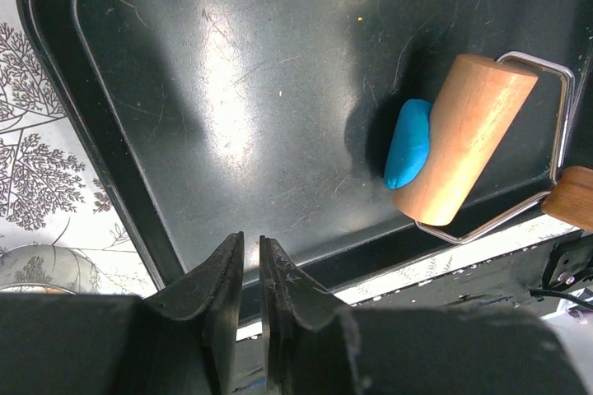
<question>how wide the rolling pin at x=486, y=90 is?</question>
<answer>The rolling pin at x=486, y=90: about 3.8 centimetres.</answer>
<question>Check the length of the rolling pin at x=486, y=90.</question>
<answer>Best guess, 9.5 centimetres.</answer>
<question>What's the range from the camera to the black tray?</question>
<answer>Close to 19.6 centimetres.</answer>
